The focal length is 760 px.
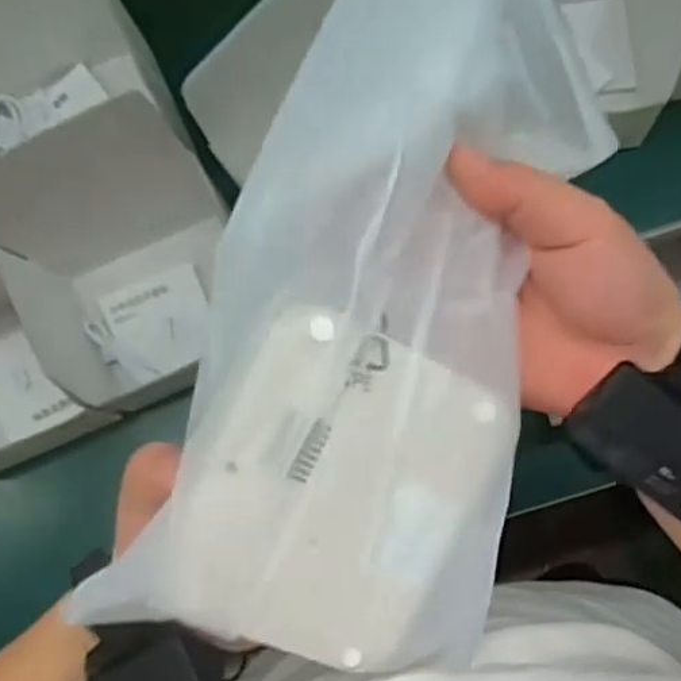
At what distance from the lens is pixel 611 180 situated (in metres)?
0.664

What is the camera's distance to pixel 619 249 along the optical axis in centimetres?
29.7

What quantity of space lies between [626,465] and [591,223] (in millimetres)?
93

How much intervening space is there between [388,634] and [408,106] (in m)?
0.193

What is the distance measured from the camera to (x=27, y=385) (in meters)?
0.644

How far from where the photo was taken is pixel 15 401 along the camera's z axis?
639mm

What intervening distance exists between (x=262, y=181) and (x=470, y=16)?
8.8 centimetres

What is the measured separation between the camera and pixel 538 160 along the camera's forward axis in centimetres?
30.3

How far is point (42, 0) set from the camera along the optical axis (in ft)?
2.026

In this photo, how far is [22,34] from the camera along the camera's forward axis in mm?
631

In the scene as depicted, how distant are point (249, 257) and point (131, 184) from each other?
0.293 meters

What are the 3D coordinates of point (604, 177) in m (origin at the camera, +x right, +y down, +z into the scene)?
(0.225, -0.129, 0.665)

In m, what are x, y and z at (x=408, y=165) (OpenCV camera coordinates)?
(0.025, -0.055, 0.277)

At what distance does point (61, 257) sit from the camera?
1.929 feet

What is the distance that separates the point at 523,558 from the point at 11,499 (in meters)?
0.874

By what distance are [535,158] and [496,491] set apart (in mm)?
126

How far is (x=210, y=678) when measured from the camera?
1.010 ft

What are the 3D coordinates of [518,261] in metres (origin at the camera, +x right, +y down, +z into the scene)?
(0.071, -0.028, 0.307)
